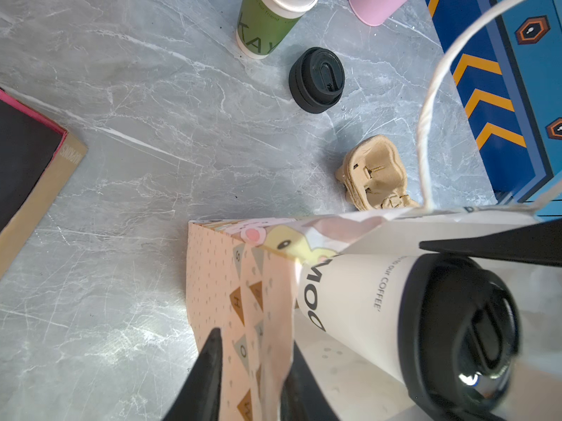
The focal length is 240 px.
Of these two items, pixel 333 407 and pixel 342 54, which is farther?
pixel 342 54

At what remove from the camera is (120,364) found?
0.265m

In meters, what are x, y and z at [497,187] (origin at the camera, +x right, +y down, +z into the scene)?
(0.561, -0.057, 0.699)

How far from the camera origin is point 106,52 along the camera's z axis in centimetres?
26.7

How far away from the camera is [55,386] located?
0.769ft

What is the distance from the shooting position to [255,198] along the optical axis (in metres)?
0.354

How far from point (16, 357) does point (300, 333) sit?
0.303 metres

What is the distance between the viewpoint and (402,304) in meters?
0.138

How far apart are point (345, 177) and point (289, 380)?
333 mm

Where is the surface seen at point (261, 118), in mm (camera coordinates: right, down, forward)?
(-33, -133, 363)

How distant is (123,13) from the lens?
277mm

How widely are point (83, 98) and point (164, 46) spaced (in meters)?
0.123

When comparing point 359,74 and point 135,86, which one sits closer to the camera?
point 135,86

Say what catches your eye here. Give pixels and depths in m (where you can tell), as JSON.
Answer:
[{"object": "white cup", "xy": [359, 302], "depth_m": 0.165}, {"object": "bag", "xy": [214, 277]}, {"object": "green cup", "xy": [264, 28], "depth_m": 0.301}]

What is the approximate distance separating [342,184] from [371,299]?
0.293 m

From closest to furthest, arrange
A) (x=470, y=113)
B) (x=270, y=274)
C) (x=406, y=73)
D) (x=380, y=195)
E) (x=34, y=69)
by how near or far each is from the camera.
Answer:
(x=270, y=274) < (x=34, y=69) < (x=380, y=195) < (x=406, y=73) < (x=470, y=113)

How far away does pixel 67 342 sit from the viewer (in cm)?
24.1

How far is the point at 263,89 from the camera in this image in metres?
0.368
